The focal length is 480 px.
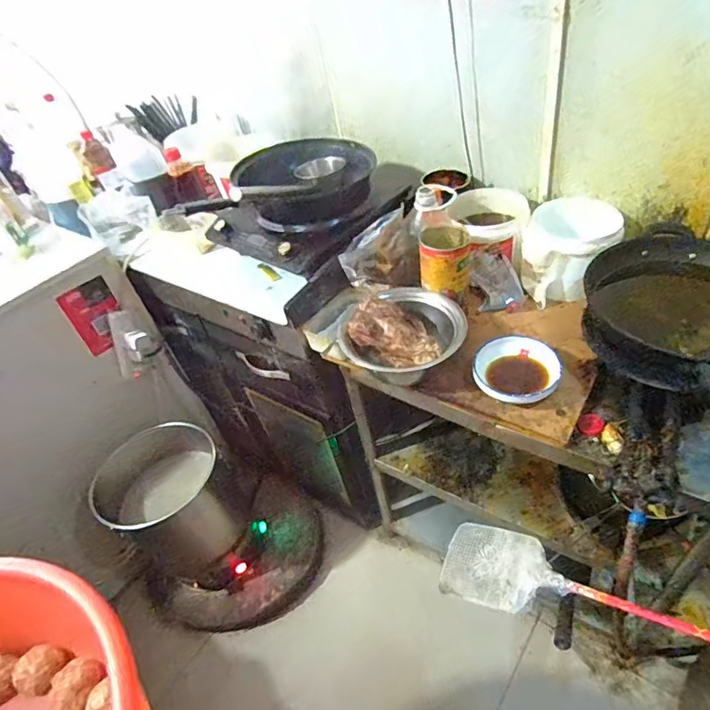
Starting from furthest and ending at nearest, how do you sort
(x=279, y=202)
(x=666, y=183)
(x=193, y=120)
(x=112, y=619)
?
(x=193, y=120), (x=279, y=202), (x=666, y=183), (x=112, y=619)

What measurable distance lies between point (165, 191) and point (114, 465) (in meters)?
0.732

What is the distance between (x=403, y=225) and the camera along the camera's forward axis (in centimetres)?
105.5

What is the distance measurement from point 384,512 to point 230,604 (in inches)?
20.93

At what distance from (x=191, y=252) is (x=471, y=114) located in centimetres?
76.3

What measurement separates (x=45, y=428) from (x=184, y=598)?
0.604 m

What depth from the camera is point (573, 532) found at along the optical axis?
1.004 meters

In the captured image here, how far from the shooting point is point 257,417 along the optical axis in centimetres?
154.1

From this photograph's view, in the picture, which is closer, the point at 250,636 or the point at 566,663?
the point at 566,663

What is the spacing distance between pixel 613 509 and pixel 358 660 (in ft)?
3.011

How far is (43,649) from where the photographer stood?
734mm

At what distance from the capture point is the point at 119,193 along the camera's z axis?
4.618 ft

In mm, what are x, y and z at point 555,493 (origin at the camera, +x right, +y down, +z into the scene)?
(462, 320, 1042)

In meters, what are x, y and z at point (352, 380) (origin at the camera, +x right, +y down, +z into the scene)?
(0.000, 0.063, 1.116)

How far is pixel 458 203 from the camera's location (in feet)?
3.862

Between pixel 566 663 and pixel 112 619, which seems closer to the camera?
pixel 112 619

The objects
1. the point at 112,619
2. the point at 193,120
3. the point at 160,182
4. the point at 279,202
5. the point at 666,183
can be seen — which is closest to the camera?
the point at 112,619

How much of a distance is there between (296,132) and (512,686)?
5.604ft

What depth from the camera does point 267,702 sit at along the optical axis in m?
1.329

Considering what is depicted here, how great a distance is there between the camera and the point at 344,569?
1551 millimetres

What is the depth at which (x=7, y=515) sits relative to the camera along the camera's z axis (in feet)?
4.175

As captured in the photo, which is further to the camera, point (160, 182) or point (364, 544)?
point (364, 544)

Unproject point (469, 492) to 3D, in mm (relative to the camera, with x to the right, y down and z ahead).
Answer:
(290, 348, 1164)
